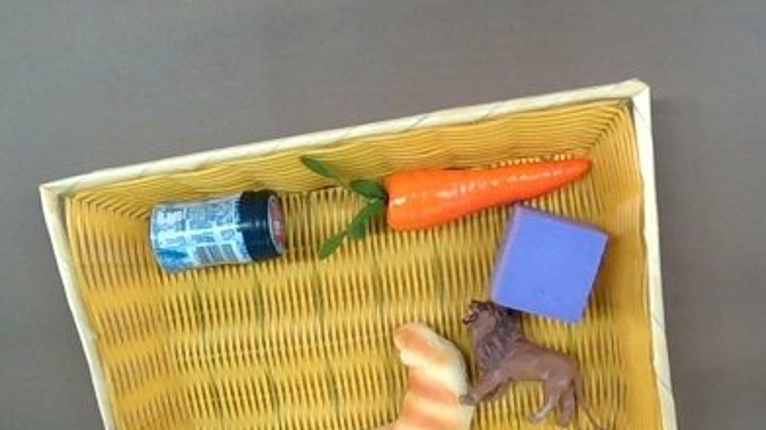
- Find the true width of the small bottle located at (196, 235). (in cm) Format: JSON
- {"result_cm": 4.3}
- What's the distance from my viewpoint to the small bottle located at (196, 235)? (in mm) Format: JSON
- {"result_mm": 495}
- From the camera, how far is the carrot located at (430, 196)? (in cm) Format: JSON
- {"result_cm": 50.4}
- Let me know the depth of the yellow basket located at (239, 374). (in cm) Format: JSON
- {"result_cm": 56.5}
